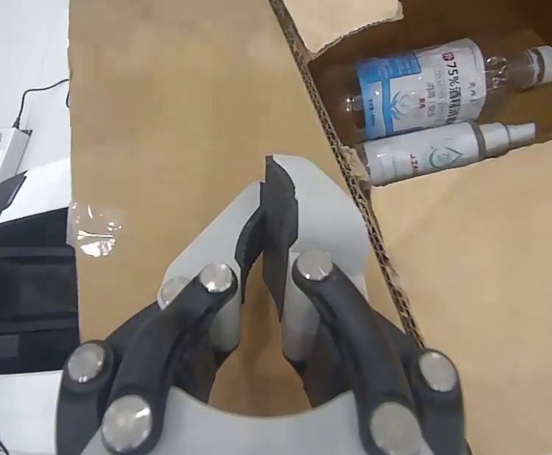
Question: Camera distance of the spot at pixel (93, 212)?
[A] 15.5 cm [B] 9.4 cm
Answer: [A]

Question: Using depth, how far is the spot at pixel (139, 266) from the spot at pixel (49, 8)?
[A] 174.1 cm [B] 247.0 cm [C] 350.4 cm
Answer: [A]

Question: Which has the lower depth value, the spot at pixel (49, 8) or the spot at pixel (139, 266)?
[A] the spot at pixel (139, 266) [B] the spot at pixel (49, 8)
Answer: [A]

Question: Distance of the spot at pixel (12, 433) from the lens?
[A] 203.8 cm [B] 61.6 cm [C] 112.0 cm [D] 370.6 cm
Answer: [B]

